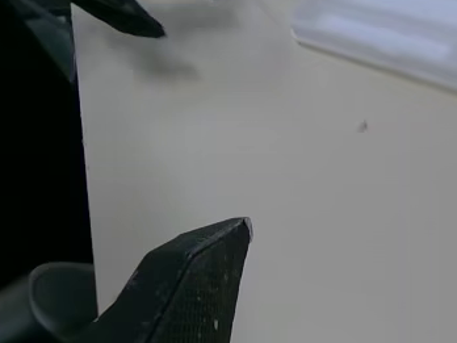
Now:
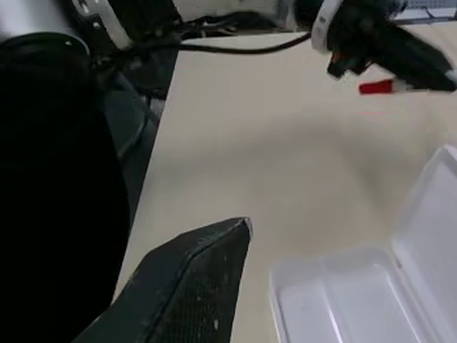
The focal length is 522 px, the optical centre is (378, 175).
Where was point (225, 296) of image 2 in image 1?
on the gripper
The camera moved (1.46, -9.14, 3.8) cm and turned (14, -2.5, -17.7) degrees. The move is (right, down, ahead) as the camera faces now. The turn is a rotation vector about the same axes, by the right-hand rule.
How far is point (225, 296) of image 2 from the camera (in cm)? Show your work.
Match in image 1: it moves with the camera, so can't triangulate
Depth ≈ 8.7 cm
